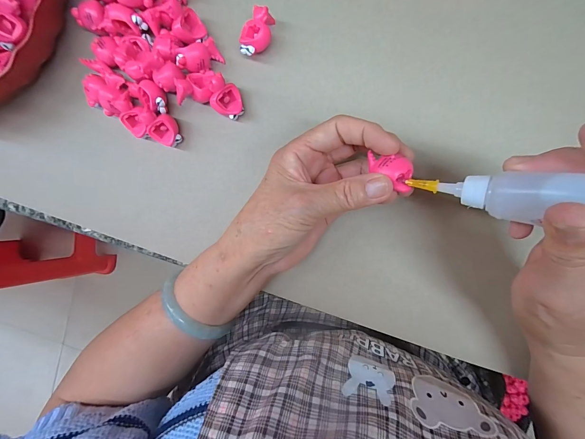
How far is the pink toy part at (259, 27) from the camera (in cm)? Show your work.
Edges: (262, 5), (250, 56)
Real size ≈ 4.3 cm
Apparent size = sqrt((262 - 250)^2 + (56 - 5)^2) = 52 px
Focal length ≈ 290 px
Depth = focal length * real size / apparent size = 290 * 4.3 / 52 = 24.0 cm
